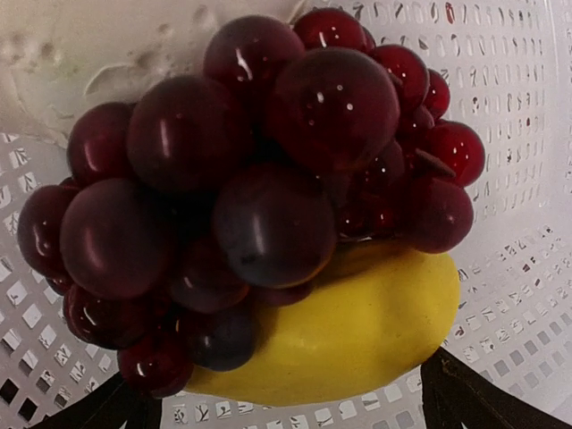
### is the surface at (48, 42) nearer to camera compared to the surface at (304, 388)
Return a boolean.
True

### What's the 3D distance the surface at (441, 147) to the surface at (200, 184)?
Going straight from the surface at (441, 147) to the surface at (200, 184) covers 5.7 centimetres.

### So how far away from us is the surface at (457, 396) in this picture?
The surface at (457, 396) is at a depth of 6.8 centimetres.

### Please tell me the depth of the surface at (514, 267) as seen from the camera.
From the viewpoint of this photo, the surface at (514, 267) is 14.6 centimetres away.

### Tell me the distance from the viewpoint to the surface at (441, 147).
The estimated depth of the surface at (441, 147) from the camera is 6.7 centimetres.

